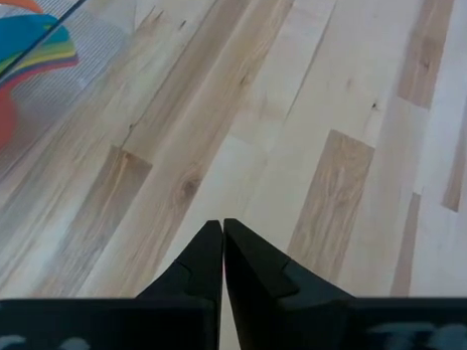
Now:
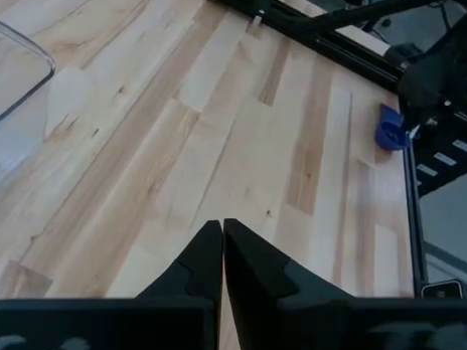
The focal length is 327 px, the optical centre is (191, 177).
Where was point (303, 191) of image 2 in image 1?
[418, 83]
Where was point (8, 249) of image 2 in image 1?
[110, 135]
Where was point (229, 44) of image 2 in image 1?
out of view
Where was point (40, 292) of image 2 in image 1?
[142, 173]
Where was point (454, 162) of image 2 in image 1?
out of view
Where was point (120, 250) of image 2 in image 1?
[214, 139]
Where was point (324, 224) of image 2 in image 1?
[443, 120]
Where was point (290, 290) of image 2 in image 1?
on the gripper
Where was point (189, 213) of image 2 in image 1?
[285, 105]
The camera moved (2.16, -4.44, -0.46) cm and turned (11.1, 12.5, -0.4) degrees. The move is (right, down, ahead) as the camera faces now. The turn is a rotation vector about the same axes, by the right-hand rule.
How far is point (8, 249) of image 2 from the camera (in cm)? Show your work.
Match in image 1: (110, 135)
Lens distortion: small
Corrected for the turn = (110, 135) rotated by (-11.1, -12.5, 0.4) degrees = (29, 197)
Parallax in y = 197 - 249 = -52 px
Pixels from centre = 197 - 177 = 20 px
Depth = (focal length * move down - pixels from centre * move ahead) / parallax = (327 * (-4.44) - 20 * (-0.46)) / (-52) = (-1451.88 - (-9.2)) / (-52) = -1442.68 / (-52) = 27.7 cm
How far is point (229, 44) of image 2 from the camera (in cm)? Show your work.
Match in image 1: out of view, so can't triangulate
Depth by eye ≈ 53.8 cm
